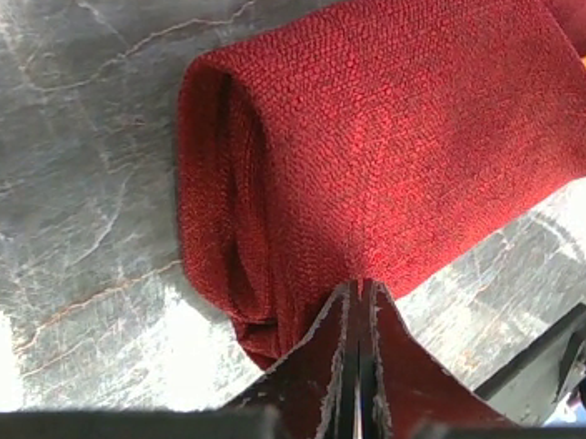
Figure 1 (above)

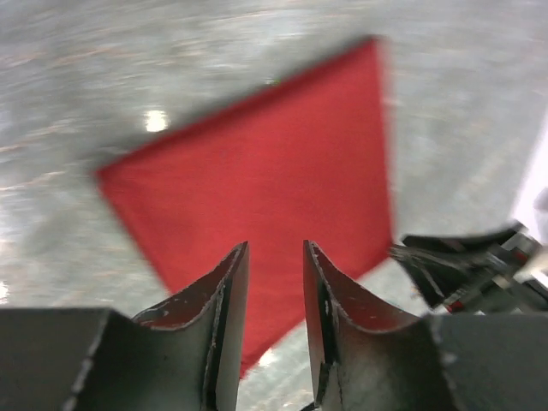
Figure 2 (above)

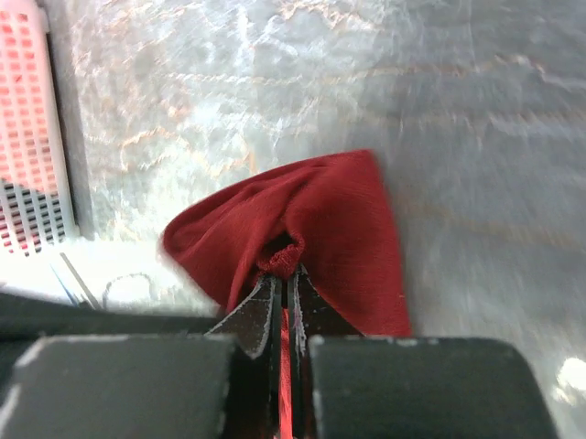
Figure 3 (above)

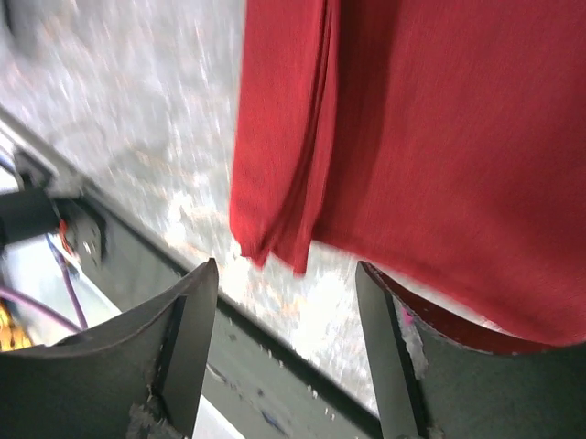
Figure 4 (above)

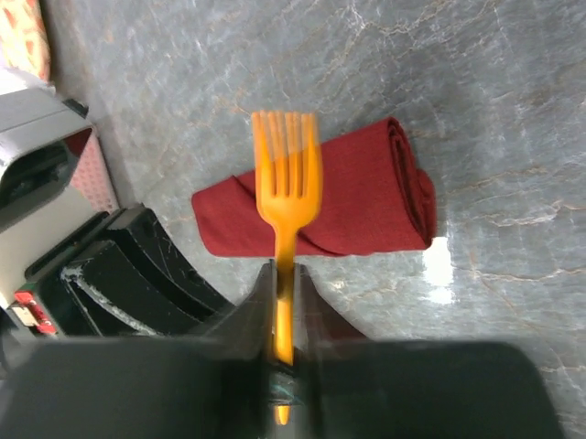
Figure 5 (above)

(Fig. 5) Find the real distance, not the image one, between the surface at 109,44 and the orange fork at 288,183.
488 millimetres

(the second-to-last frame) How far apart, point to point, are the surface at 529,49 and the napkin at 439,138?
42 millimetres

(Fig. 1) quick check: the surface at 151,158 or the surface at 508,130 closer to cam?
The surface at 151,158

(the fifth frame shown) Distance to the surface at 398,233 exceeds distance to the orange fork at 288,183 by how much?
123 millimetres

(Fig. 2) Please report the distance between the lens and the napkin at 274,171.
273 millimetres

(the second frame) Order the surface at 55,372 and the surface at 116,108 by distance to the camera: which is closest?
The surface at 55,372

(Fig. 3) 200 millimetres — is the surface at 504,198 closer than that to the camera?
Yes

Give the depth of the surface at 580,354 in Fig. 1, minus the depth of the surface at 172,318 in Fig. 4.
384 millimetres

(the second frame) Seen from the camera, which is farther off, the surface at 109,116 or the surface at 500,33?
The surface at 500,33

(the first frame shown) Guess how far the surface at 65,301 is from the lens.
130 millimetres

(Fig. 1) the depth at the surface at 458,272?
258 millimetres

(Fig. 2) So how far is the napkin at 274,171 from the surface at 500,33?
350 millimetres

